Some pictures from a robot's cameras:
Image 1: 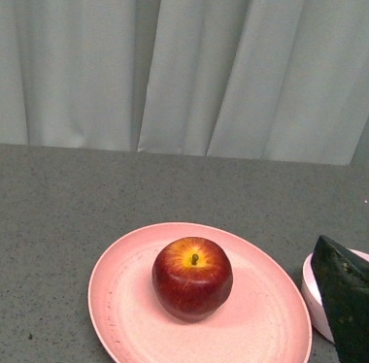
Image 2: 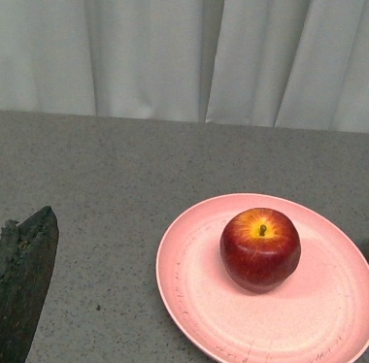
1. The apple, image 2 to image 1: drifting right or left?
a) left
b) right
a) left
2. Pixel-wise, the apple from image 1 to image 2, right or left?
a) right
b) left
a) right
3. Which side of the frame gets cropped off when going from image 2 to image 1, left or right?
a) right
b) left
b) left
